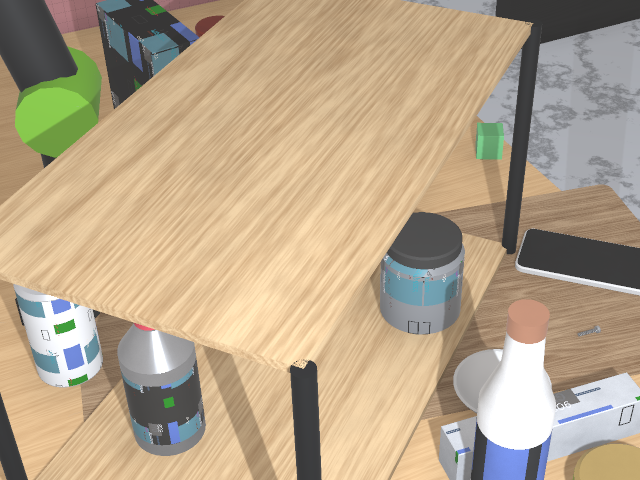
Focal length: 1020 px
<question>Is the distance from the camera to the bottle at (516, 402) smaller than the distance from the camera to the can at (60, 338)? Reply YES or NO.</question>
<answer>YES</answer>
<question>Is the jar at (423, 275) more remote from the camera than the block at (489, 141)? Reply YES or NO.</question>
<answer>NO</answer>
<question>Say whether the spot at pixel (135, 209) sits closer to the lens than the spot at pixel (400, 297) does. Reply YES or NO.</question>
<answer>YES</answer>
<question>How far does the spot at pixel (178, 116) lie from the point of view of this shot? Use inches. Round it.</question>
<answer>34 inches</answer>
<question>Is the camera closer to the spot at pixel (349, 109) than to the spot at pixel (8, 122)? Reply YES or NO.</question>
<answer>YES</answer>
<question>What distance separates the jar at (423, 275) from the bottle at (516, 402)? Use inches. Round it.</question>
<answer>10 inches</answer>
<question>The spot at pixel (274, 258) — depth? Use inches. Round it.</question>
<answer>28 inches</answer>
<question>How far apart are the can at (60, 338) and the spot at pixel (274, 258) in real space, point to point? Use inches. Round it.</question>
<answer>13 inches</answer>
